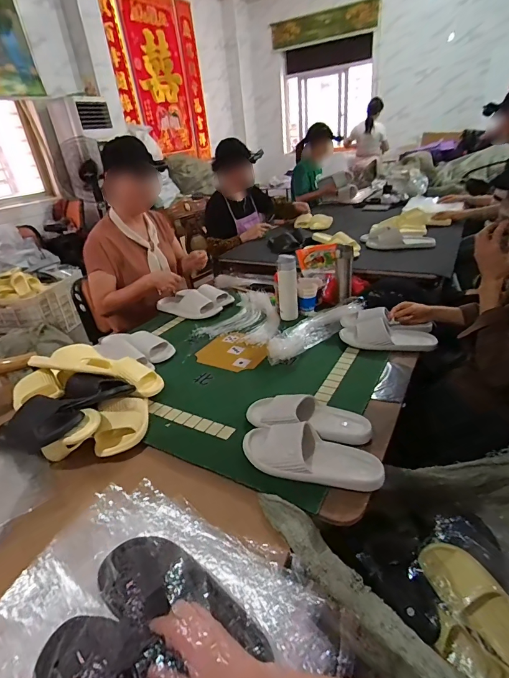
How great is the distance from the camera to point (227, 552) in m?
0.553

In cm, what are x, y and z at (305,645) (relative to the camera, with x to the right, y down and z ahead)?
(6.4, 38.7, 45.7)

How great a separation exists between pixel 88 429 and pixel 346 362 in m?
0.674

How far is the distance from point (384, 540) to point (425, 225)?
1560 mm

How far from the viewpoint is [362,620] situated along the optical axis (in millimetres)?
562

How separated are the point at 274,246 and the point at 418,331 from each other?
917 millimetres

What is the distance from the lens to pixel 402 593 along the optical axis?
714mm

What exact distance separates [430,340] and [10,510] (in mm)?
1081

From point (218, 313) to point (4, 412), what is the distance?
740 mm

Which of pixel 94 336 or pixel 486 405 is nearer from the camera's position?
pixel 486 405

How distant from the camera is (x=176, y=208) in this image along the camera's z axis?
2.342 metres

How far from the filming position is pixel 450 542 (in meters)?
0.761

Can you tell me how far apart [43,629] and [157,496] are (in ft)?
0.727

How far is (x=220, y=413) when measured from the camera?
897 mm

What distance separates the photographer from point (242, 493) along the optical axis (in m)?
0.665

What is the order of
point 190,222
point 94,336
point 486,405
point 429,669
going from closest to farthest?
1. point 429,669
2. point 486,405
3. point 94,336
4. point 190,222

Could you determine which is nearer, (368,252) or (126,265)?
(126,265)

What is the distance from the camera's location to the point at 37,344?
7.971 ft

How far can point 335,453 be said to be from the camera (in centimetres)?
68.7

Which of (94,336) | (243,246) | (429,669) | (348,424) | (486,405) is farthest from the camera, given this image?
(243,246)

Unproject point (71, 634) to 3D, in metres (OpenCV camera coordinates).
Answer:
(-0.230, 0.373, 0.456)

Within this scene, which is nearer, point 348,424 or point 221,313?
point 348,424

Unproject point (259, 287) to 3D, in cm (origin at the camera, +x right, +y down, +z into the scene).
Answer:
(2.3, -22.6, 159.6)
